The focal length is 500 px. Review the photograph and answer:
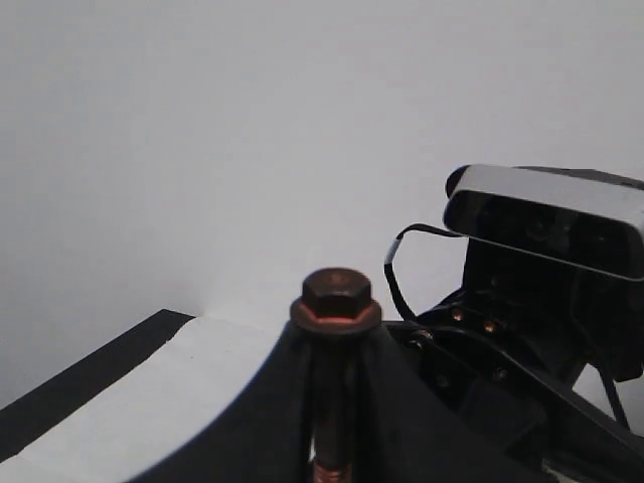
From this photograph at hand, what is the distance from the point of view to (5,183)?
88.8 centimetres

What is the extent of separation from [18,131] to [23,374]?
21.96 inches

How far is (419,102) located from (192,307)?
0.504 metres

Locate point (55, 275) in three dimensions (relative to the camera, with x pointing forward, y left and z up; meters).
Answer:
(0.925, 0.492, -0.102)

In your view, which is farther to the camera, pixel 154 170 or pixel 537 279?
pixel 154 170

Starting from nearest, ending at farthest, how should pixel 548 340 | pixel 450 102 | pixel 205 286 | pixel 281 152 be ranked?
pixel 548 340 < pixel 450 102 < pixel 281 152 < pixel 205 286

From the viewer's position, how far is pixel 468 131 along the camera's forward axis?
1.904 feet

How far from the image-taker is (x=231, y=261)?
77.4 centimetres

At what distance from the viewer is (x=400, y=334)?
7.00 inches

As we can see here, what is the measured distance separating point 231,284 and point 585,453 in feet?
2.221

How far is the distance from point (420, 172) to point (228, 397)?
378 mm

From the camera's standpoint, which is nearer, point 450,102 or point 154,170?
point 450,102

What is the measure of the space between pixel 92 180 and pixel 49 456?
0.436m

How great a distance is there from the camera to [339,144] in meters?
0.643

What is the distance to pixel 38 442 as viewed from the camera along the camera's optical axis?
21.26 inches

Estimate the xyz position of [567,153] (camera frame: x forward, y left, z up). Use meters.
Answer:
(0.549, -0.268, 0.073)

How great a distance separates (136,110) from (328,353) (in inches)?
28.35

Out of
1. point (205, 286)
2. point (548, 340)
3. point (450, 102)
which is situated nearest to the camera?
point (548, 340)

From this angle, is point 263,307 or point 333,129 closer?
point 333,129

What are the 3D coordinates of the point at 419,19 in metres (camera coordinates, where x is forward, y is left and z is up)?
(0.557, -0.107, 0.224)

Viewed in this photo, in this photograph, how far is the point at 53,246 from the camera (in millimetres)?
899

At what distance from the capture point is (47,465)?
1.676 ft

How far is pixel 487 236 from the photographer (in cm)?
18.7
